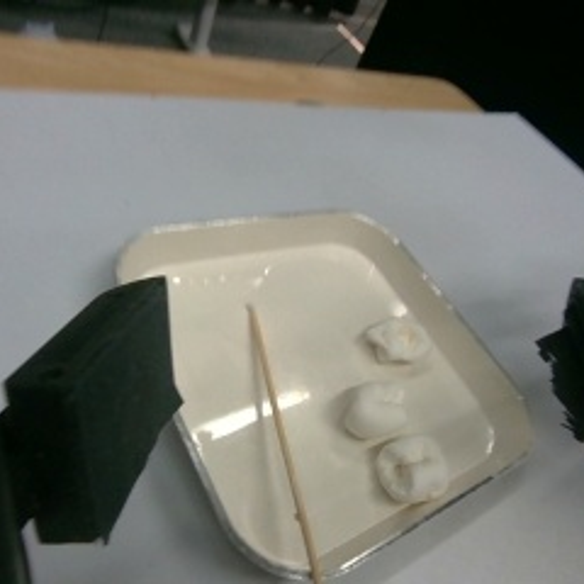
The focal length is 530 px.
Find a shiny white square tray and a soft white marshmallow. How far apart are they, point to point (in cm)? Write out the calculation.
Shiny white square tray: pixel (329, 276), depth ≈ 27.2 cm
Soft white marshmallow: pixel (412, 461), depth ≈ 20.0 cm
Difference across the image ≈ 7.8 cm
Depth difference = 27.2 - 20.0 = 7.2 cm
Straight-line distance = √(difference across the image² + depth difference²) = √(7.8² + 7.2²) = 10.6 cm
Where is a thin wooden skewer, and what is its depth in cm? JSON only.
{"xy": [254, 317], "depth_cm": 23.4}
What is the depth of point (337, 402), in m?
0.222
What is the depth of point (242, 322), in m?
0.231
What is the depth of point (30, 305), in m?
0.201
